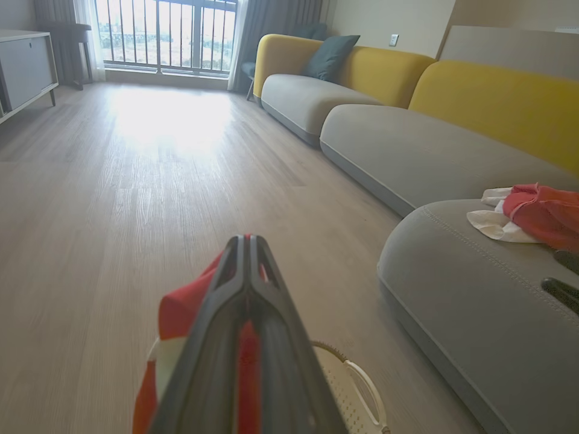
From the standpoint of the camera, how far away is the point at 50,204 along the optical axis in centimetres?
102.1

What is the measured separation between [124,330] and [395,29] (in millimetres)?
2856

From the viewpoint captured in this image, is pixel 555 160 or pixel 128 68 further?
pixel 128 68

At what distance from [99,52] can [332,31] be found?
256.5 centimetres

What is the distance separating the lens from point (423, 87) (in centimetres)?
185.9

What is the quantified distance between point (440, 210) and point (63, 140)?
1874mm

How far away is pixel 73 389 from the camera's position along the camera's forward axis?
542mm

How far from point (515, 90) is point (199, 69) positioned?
3321 millimetres

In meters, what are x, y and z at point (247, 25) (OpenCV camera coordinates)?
(-0.492, -2.250, 3.318)

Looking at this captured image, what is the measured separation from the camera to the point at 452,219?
0.683 m

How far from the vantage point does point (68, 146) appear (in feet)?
4.838

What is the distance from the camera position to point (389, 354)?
772 mm

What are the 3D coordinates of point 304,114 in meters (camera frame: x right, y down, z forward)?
(0.100, -0.712, 2.045)

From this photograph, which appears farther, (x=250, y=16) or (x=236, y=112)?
(x=250, y=16)

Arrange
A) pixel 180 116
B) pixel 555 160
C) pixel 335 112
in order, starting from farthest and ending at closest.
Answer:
pixel 180 116, pixel 335 112, pixel 555 160

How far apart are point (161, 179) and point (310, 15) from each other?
3.241 m

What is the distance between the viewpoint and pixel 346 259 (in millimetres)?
1066

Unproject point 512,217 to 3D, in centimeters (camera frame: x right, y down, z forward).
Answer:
(43.2, 0.0, 61.3)

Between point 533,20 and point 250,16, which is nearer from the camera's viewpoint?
point 533,20

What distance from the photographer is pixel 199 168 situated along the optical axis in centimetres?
150.1

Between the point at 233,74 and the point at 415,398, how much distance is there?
367.0 centimetres

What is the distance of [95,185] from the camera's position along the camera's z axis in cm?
118.9

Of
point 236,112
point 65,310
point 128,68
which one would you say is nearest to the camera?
point 65,310
